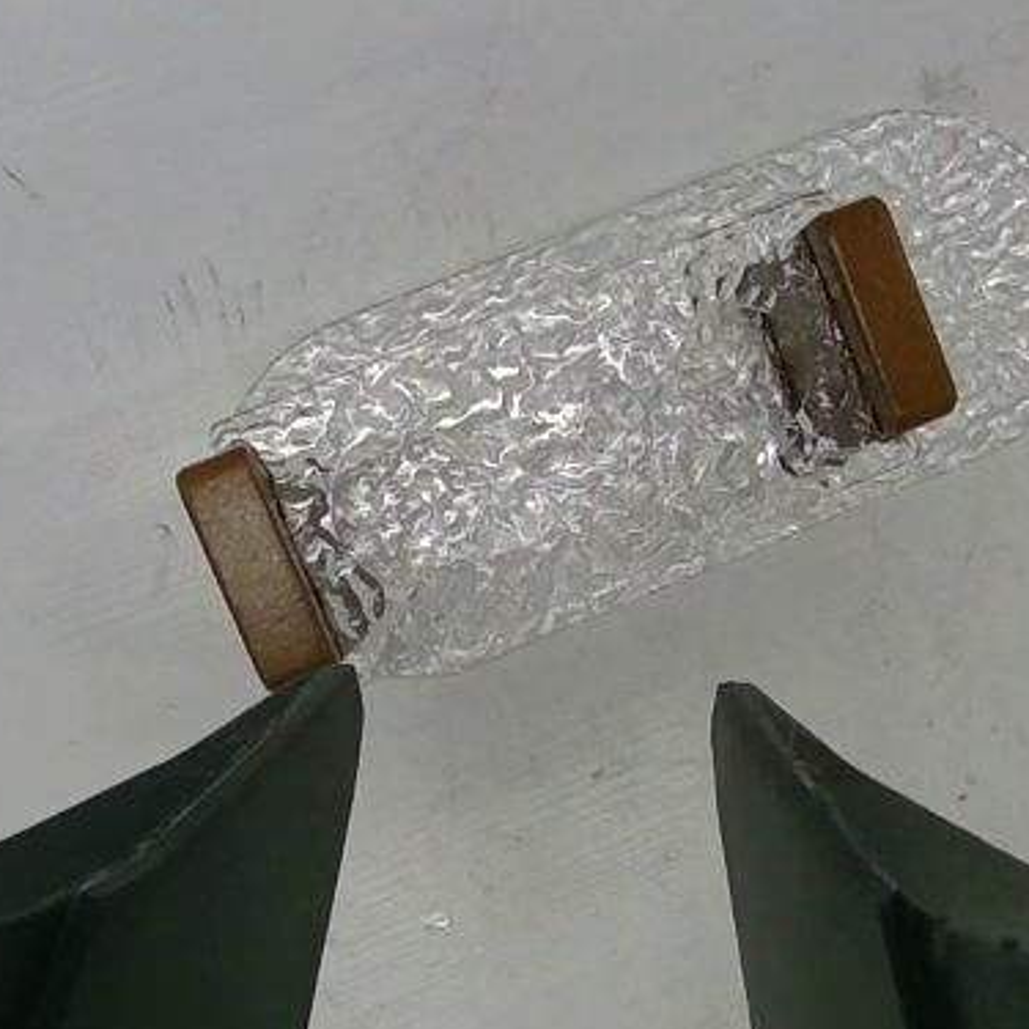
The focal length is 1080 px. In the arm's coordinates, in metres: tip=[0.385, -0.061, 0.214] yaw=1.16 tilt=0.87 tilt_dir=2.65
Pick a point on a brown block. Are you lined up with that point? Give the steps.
Brown block: pixel (229, 495)
Spot straight below the gripper: (500, 617)
Offset right in the image ≈ -0.068 m
Offset up in the image ≈ 0.034 m
Image right, in the arm's axes = (cos(yaw), sin(yaw)) = (cos(1.16), sin(1.16)) = (0.399, 0.917)
Image up, in the arm's axes = (-sin(yaw), cos(yaw)) = (-0.917, 0.399)
Move = offset right * image right + offset up * image up = -0.068 * (0.399, 0.917) + 0.034 * (-0.917, 0.399) = (-0.058, -0.049) m
New position = tip + move = (0.385, -0.061) + (-0.058, -0.049) = (0.327, -0.110) m
Distance to move = sqrt((-0.058)^2 + (-0.049)^2) = 0.076 m
Lined up (within 0.02 m)? 0.076 >= 0.02, so no
